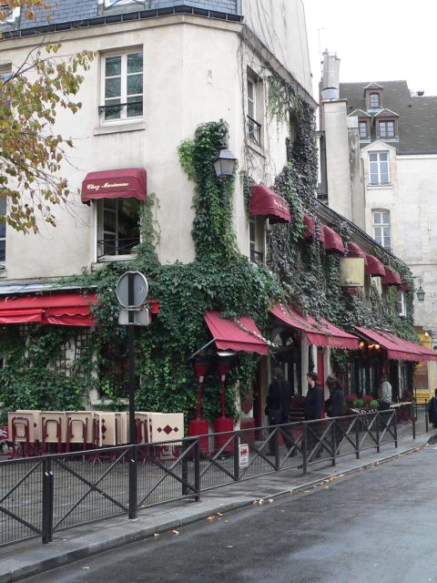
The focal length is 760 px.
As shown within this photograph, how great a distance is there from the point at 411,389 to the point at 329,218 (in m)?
13.6

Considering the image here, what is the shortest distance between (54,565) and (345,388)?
18.7 metres

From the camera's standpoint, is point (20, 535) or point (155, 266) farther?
point (155, 266)

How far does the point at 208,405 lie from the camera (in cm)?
1488

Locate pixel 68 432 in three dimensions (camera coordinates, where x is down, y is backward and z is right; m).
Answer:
(2.48, -13.44, -2.65)

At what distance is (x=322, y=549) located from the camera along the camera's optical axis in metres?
7.14

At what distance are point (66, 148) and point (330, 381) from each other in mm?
7594

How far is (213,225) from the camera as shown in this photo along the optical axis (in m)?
15.1

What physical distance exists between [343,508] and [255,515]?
1.13 metres

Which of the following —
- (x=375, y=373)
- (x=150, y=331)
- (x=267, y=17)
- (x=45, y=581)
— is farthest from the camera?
(x=375, y=373)

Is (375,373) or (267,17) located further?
(375,373)

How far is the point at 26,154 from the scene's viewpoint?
10.6 meters

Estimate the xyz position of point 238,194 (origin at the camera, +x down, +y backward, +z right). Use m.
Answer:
(-2.04, -15.98, 0.43)

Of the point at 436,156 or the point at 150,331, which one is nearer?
the point at 150,331

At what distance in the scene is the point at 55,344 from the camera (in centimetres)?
1553

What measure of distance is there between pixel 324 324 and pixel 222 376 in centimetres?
501

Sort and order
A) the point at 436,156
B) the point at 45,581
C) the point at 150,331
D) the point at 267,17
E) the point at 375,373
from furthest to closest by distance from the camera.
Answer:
the point at 436,156, the point at 375,373, the point at 267,17, the point at 150,331, the point at 45,581

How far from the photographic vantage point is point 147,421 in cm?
1312

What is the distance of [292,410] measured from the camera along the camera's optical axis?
19109 millimetres

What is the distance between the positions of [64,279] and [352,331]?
10.3 metres

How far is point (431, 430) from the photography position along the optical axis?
2270 cm

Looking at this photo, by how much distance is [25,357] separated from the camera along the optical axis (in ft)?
51.5

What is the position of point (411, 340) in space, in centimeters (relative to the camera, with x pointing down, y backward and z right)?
(209, -3266, 827)
